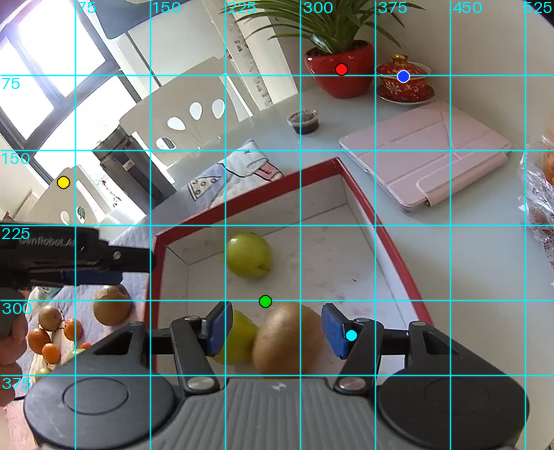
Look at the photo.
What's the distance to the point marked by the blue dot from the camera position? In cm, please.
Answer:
Roughly 33.7 centimeters.
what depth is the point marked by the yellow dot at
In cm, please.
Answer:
That's 54.8 centimeters.
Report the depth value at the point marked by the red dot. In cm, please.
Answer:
It's about 41.2 centimeters away.
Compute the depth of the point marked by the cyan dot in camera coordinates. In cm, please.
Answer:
I'd estimate 9.2 centimeters.
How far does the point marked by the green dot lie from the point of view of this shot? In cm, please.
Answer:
That's 25.2 centimeters.
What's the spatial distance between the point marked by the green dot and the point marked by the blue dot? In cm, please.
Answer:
roughly 42.5 centimeters
